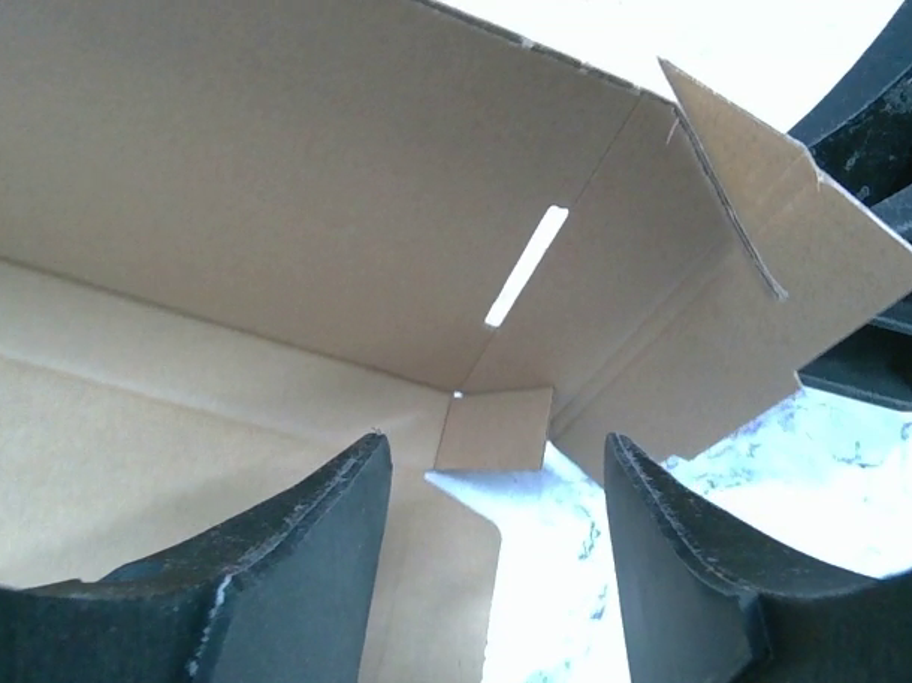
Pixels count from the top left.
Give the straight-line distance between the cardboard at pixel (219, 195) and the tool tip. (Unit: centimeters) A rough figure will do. ~9 centimeters
